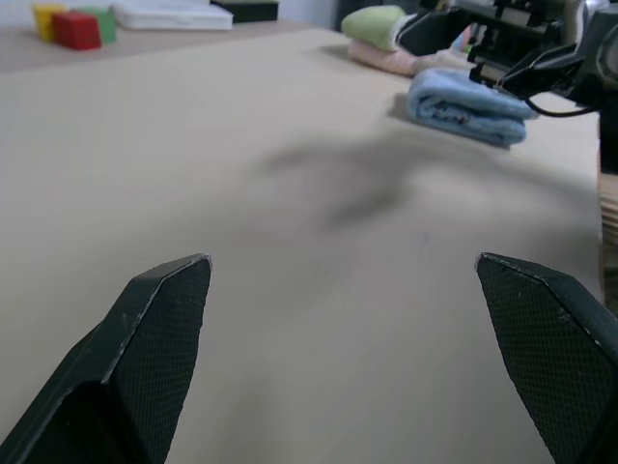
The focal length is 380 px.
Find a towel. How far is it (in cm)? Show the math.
Position in the image: (445, 101)
Endpoints: (411, 88), (523, 120)
Size in the image = sqrt((523 - 411)^2 + (120 - 88)^2) = 116 px
Actual size: about 13.7 cm
Distance from the camera = focal length * actual size / size in the image = 380 * 13.7 / 116 = 44.9 cm
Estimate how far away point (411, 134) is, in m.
0.437
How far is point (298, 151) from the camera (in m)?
0.345
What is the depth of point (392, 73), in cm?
64.6
